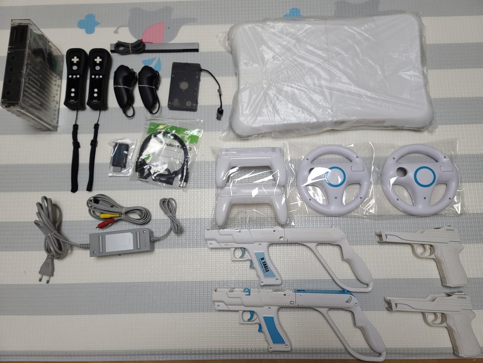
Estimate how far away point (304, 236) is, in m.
0.82
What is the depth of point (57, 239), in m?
0.83
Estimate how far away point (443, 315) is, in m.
0.80
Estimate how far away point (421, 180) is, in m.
0.84
